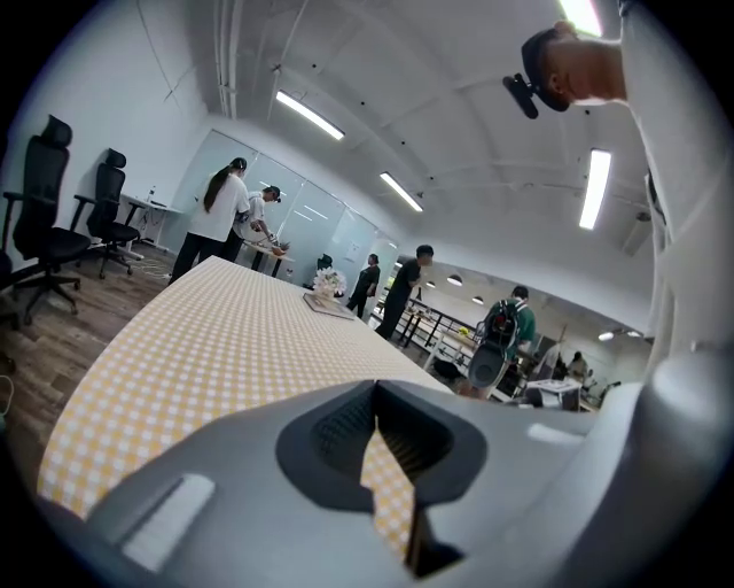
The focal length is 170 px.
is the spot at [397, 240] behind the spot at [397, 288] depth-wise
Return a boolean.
True
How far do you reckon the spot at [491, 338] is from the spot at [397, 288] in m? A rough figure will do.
1.4
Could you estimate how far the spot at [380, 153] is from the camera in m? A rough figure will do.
3.2
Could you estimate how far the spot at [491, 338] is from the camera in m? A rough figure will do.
1.5
